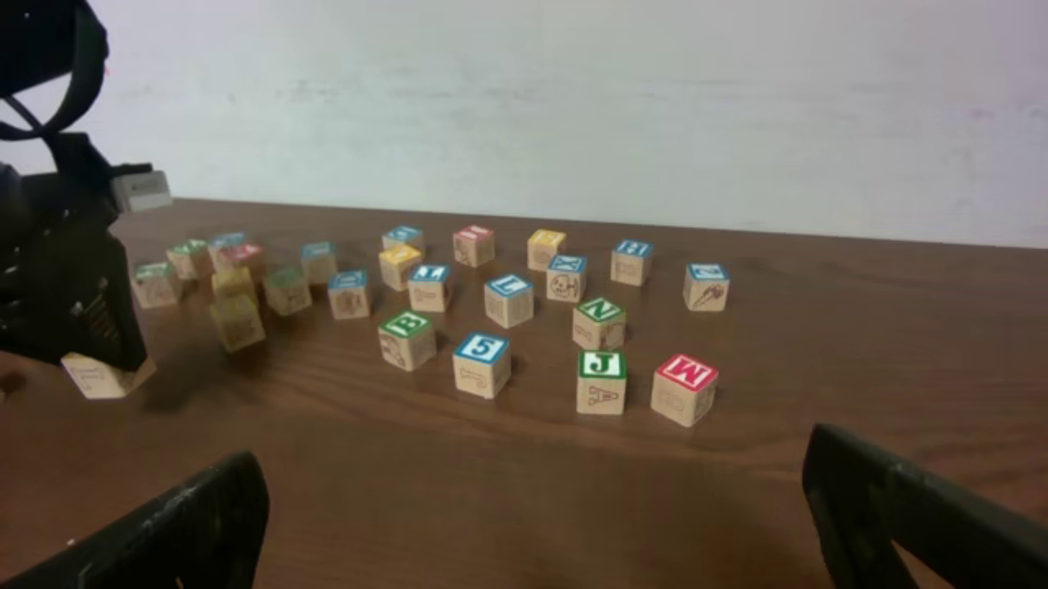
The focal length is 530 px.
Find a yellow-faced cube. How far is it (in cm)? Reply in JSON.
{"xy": [398, 260], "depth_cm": 48.3}
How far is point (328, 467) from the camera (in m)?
0.317
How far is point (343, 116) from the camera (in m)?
0.627
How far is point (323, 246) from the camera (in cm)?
51.3
